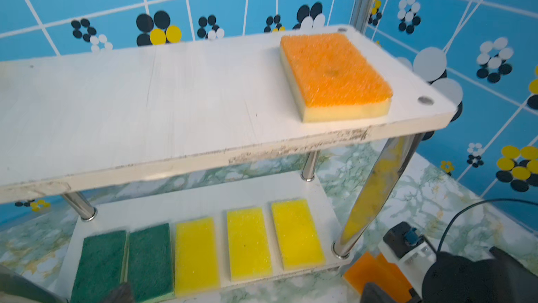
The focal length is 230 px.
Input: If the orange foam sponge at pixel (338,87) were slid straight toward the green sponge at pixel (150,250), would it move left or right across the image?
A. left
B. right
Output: A
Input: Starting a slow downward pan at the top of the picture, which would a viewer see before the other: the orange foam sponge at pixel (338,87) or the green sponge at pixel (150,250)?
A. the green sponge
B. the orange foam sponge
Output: B
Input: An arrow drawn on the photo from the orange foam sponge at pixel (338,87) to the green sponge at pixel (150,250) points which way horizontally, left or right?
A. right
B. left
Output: B
